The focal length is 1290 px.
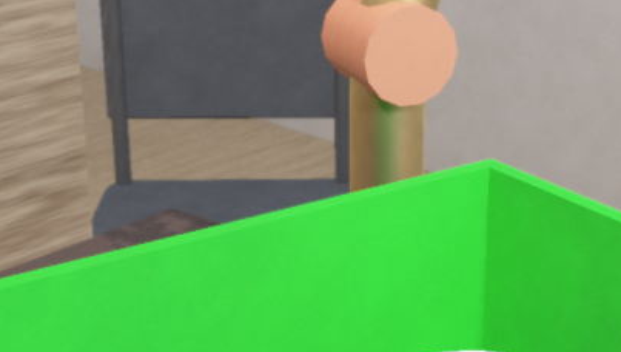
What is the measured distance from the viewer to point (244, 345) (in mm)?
512

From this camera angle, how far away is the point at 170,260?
48.2 centimetres

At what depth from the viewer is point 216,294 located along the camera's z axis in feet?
1.632

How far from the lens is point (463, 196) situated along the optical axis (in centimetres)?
55.5

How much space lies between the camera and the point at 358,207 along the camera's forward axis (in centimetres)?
52.4

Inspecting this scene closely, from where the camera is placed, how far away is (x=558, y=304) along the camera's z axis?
0.538 m
